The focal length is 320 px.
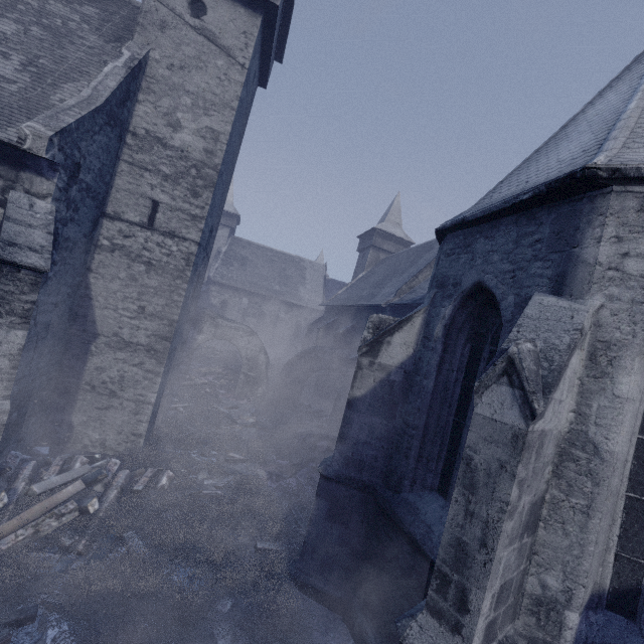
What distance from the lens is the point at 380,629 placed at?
5207 mm

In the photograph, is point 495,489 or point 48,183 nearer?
point 495,489

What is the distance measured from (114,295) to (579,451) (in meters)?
10.5

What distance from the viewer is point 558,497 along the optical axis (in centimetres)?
356

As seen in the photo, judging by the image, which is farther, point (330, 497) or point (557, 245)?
point (330, 497)

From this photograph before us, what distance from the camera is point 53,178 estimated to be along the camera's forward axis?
21.5 feet

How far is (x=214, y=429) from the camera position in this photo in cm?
1280

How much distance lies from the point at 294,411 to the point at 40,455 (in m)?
10.8

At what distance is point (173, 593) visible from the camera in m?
5.21

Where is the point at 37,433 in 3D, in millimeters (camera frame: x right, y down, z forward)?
(-7463, 2919, 8453)

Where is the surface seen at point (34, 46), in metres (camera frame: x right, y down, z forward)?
(-6.84, -6.56, 7.67)

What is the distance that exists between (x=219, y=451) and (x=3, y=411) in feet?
21.0

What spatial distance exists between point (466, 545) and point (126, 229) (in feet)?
33.5

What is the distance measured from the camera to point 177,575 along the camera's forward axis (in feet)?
19.1

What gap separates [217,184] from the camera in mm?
9930

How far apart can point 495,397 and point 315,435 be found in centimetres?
1130

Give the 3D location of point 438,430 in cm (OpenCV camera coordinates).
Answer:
(203, 189, 561)

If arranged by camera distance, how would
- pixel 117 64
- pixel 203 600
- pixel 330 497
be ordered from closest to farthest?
pixel 203 600 → pixel 330 497 → pixel 117 64

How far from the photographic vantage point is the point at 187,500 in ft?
24.5

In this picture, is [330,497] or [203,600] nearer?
[203,600]

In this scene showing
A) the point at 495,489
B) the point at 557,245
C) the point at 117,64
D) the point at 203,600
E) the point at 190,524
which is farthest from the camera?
the point at 117,64

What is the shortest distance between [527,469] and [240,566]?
541 centimetres

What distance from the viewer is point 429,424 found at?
5676 mm
